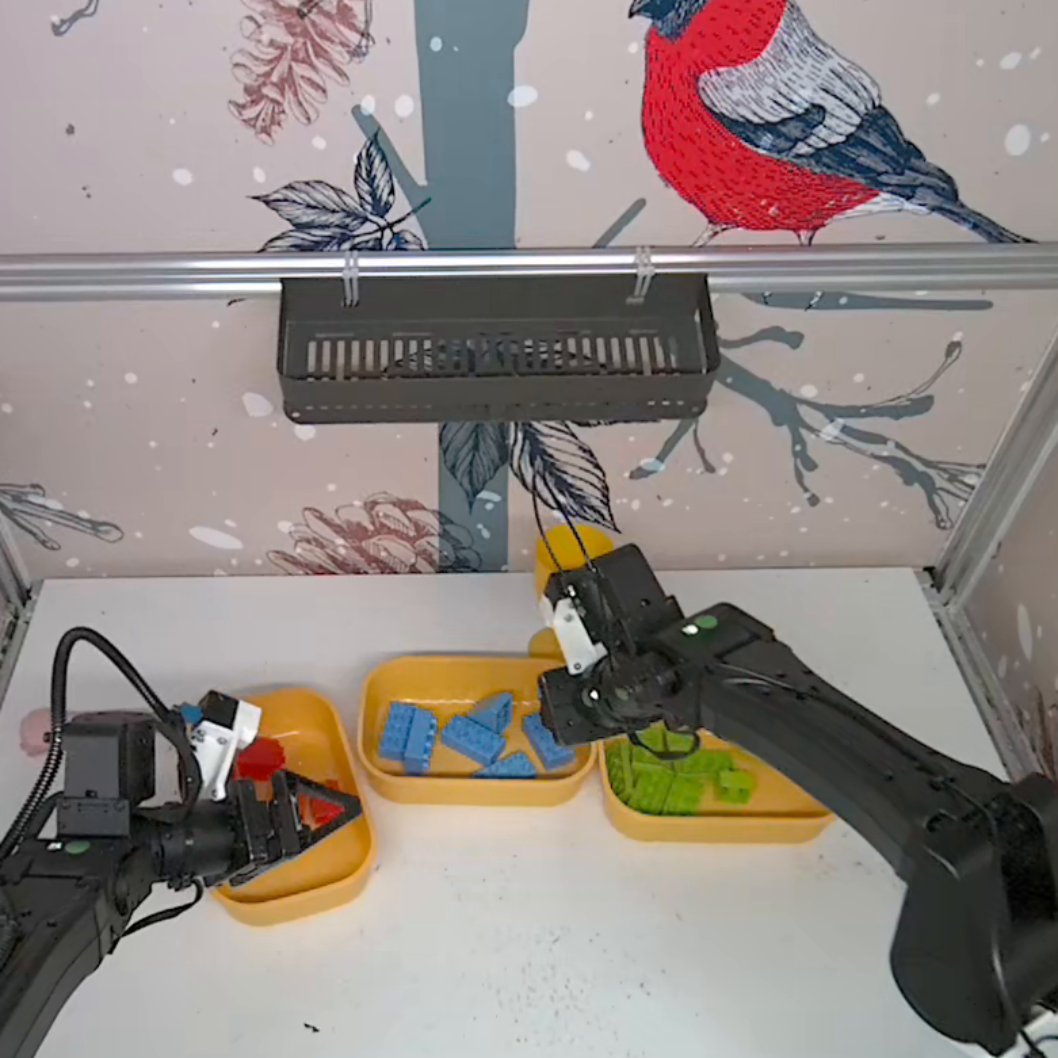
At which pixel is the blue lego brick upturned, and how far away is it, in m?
(408, 729), 1.068 m
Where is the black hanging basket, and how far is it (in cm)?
(642, 346), 97.9 cm
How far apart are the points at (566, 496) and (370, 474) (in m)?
0.244
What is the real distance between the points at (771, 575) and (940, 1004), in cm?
79.7
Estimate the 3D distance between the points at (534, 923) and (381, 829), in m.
0.188
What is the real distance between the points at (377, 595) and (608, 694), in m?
0.558
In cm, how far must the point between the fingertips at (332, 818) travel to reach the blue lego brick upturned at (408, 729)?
25.9
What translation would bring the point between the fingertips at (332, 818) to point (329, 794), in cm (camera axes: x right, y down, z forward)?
0.3, -2.7, -5.2
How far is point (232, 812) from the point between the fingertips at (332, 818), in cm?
10.4
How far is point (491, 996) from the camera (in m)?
0.903
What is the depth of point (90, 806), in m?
0.675
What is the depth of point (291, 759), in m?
1.066
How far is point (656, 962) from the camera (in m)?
0.919
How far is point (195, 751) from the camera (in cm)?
78.1
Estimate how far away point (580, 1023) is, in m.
0.886
